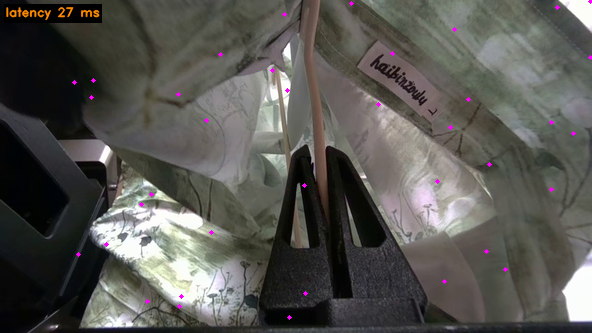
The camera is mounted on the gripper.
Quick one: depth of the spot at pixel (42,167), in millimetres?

357 mm.

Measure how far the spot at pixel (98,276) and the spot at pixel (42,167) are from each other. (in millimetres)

184 mm.

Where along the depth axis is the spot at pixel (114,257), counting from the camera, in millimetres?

367 mm.

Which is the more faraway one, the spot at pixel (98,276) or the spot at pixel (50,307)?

The spot at pixel (98,276).

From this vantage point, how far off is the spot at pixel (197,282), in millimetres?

295 mm.

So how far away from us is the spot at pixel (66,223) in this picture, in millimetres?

392 mm.

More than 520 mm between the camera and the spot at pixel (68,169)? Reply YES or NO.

NO.

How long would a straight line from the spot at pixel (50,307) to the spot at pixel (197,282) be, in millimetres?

215 mm.

